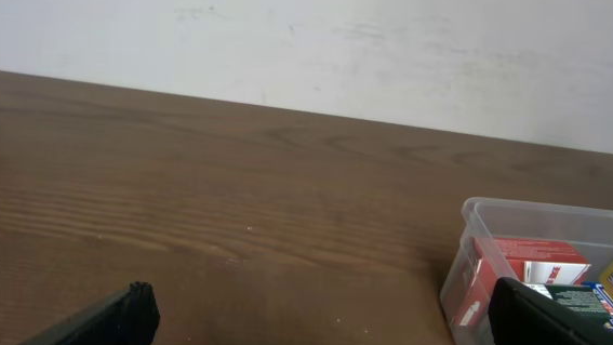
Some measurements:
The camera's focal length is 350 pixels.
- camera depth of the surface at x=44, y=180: 0.371 metres
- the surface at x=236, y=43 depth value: 0.552 metres
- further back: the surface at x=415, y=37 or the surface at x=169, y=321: the surface at x=415, y=37
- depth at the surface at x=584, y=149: 0.639 metres
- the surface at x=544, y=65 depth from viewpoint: 0.560 metres
